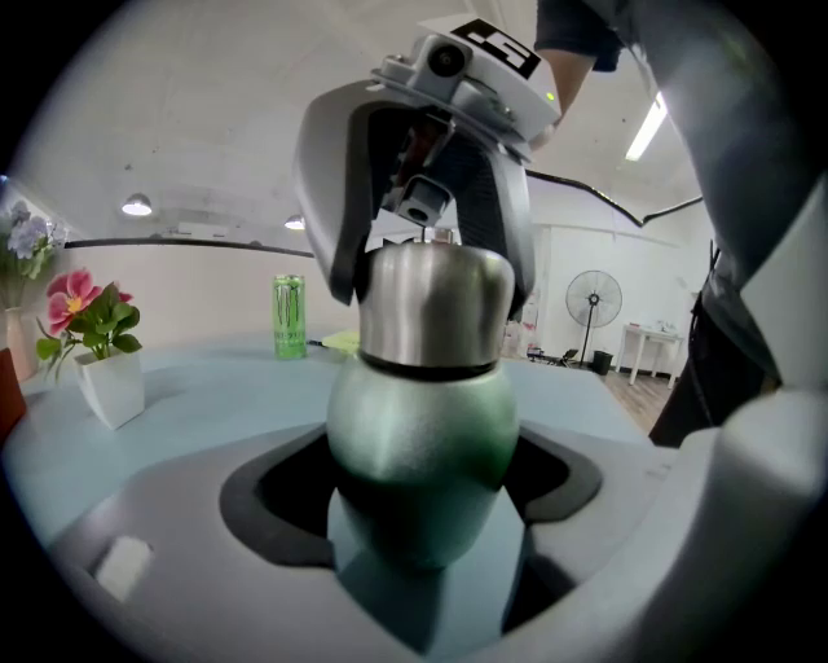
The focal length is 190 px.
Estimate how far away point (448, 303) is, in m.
0.062
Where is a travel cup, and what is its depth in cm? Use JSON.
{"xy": [419, 415], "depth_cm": 6.3}
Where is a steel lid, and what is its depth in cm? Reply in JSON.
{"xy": [431, 303], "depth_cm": 6.2}
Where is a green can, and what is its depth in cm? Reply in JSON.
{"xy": [289, 315], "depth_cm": 29.8}
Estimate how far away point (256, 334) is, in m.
0.460
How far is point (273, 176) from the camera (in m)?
2.707
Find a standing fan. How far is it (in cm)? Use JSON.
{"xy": [594, 301], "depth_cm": 215.9}
